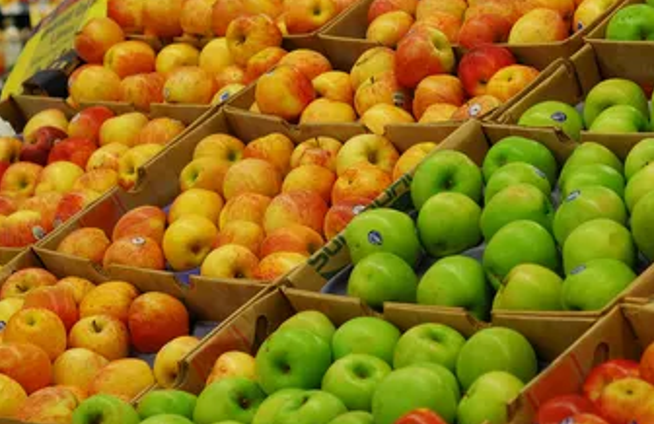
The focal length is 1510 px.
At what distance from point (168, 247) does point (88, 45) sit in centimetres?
110

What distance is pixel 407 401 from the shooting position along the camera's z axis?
1938 millimetres

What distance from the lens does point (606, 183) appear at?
234 centimetres

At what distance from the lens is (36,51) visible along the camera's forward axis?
419cm

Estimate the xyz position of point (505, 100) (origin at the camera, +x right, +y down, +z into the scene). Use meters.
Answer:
(0.33, -0.21, 2.81)

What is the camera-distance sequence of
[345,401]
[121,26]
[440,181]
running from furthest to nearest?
1. [121,26]
2. [440,181]
3. [345,401]

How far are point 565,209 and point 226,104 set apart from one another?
112cm

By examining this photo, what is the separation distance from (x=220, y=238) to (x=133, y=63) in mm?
991

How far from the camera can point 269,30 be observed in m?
3.38

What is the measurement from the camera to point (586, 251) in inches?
85.6

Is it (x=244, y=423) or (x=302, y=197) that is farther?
(x=302, y=197)

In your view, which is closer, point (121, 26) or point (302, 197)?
point (302, 197)

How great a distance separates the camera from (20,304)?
109 inches

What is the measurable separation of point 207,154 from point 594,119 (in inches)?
32.2

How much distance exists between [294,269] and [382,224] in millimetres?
161

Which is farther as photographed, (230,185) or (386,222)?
(230,185)

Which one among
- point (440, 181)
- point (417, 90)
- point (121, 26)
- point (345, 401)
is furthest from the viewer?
point (121, 26)

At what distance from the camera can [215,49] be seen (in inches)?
136

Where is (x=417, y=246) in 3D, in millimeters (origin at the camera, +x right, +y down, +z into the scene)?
(148, 56, 2465)

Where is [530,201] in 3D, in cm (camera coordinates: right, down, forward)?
(32, -2, 235)

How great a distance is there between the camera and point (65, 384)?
253 cm

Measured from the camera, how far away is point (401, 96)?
302cm

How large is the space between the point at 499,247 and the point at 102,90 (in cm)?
158
